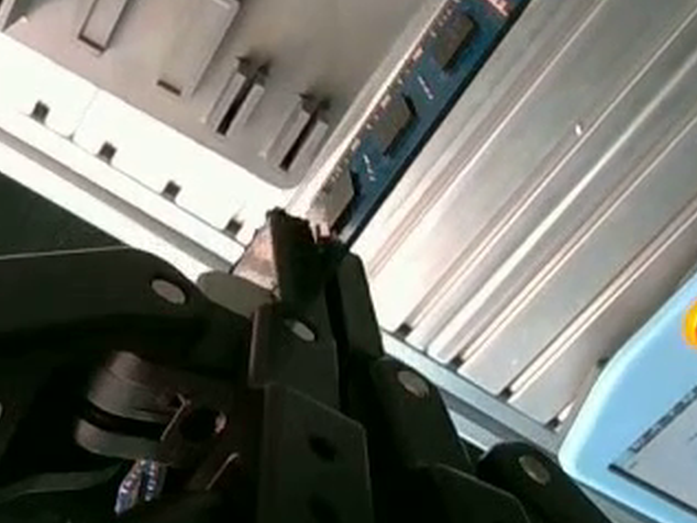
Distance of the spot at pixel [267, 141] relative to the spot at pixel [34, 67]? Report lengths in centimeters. About 12.4 cm apart.
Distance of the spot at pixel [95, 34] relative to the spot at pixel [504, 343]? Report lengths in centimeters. About 28.6 cm apart.
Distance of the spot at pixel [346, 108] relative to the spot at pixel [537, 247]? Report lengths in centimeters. About 13.4 cm apart.
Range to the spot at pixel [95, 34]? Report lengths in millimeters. About 418 mm from the camera.
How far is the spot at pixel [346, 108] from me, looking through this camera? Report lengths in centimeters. Somewhere near 45.3 cm.
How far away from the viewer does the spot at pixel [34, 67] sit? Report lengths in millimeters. About 437 mm.
